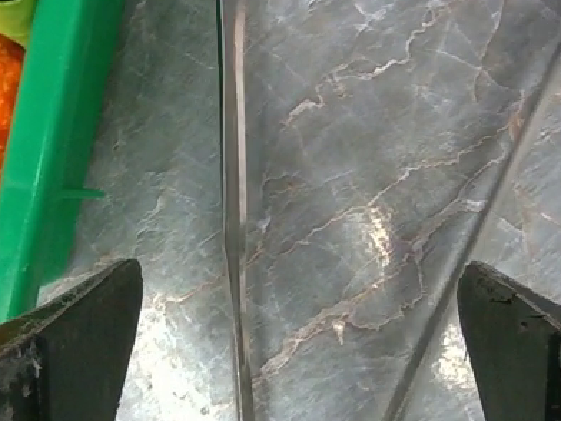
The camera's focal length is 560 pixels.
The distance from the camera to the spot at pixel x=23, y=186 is 0.142 m.
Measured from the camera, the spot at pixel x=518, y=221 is 0.196 m away.
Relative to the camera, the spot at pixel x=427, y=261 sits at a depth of 0.198 m.
